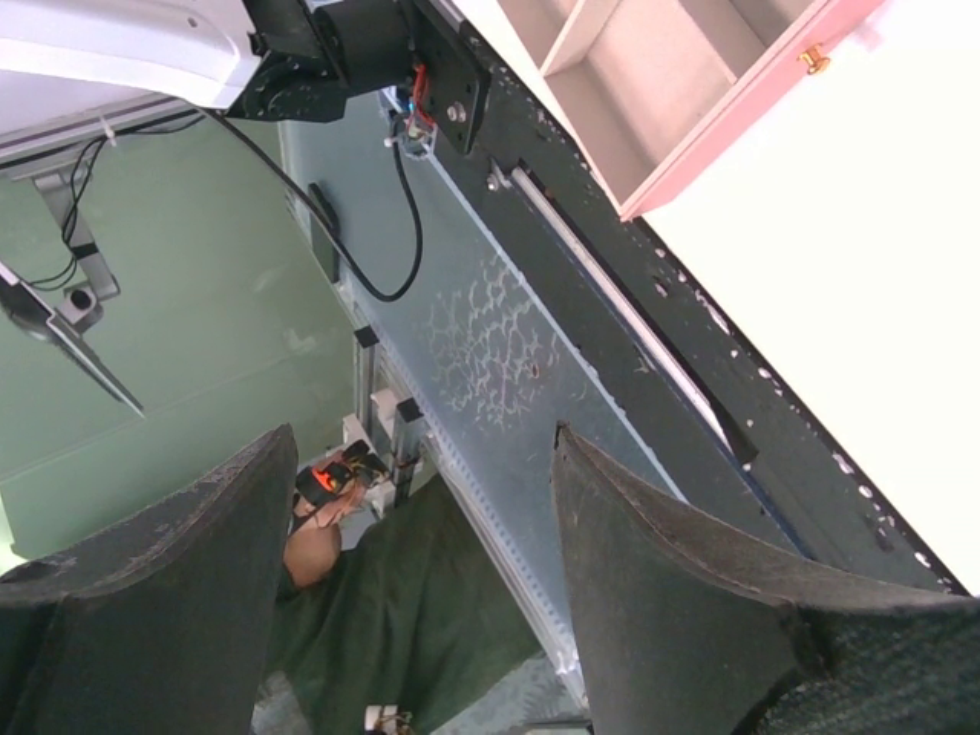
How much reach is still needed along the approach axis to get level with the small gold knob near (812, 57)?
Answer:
Close to 140 mm.
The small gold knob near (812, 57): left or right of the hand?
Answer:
The small gold knob near (812, 57)? right.
